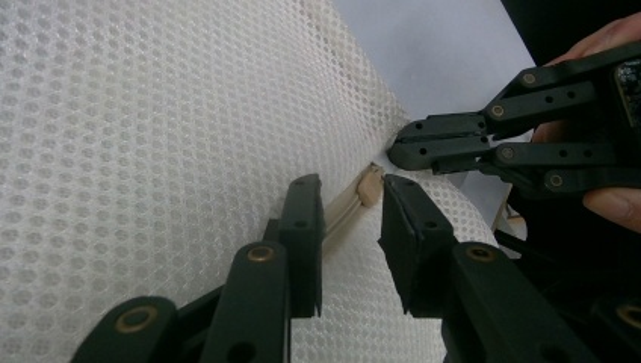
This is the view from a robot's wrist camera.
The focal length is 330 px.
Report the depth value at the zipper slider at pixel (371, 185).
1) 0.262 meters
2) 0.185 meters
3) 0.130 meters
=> 3
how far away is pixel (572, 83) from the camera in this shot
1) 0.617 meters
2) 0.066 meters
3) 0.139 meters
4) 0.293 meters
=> 3
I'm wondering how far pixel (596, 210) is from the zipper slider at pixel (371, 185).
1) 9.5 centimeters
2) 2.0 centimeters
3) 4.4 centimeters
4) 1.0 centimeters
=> 1
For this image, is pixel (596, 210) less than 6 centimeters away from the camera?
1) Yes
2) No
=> 2
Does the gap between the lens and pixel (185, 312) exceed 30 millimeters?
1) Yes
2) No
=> 1
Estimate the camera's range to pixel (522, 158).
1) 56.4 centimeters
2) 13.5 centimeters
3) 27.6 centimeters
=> 2
